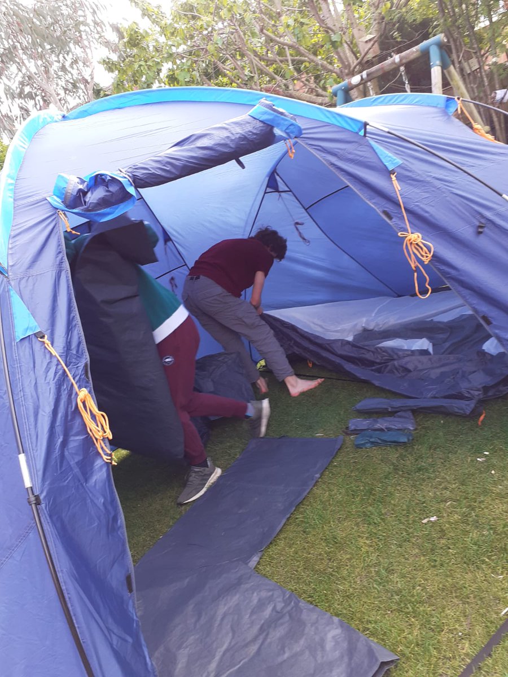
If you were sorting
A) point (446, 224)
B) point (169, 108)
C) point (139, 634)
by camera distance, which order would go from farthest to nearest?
1. point (169, 108)
2. point (446, 224)
3. point (139, 634)

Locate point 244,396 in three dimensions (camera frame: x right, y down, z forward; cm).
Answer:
(-6, 37, 339)

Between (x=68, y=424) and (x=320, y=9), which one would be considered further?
(x=320, y=9)

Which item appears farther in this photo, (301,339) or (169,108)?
(301,339)

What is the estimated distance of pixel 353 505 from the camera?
2.29 meters

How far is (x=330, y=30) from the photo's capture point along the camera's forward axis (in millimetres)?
5832

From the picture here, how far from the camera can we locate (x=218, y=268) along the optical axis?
3275 millimetres

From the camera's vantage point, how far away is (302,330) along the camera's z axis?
379 cm

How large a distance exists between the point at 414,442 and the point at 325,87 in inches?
257

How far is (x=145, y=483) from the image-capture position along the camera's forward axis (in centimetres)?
299

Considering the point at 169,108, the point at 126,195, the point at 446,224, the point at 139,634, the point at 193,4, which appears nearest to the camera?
the point at 139,634

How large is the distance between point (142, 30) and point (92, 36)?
859 cm

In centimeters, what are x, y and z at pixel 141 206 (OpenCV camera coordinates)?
(-76, -89, 363)

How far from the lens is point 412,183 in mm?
2365

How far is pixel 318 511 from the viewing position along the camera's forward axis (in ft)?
7.60

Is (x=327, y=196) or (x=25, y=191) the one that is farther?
(x=327, y=196)

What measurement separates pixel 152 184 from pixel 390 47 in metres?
6.40

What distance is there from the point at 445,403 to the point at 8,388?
6.70ft

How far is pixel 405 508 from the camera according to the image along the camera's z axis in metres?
2.19

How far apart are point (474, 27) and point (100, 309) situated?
192 inches

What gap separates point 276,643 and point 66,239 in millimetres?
1692

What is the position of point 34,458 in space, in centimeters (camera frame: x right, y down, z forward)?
(-62, 34, 153)

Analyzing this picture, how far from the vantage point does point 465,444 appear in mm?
2475
